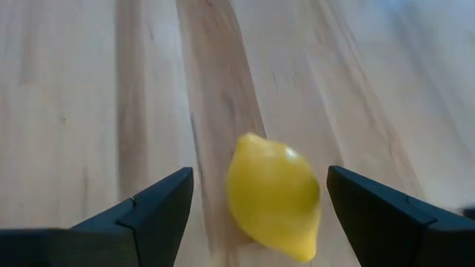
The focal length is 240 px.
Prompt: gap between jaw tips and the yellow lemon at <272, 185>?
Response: Distance is 0.6 cm.

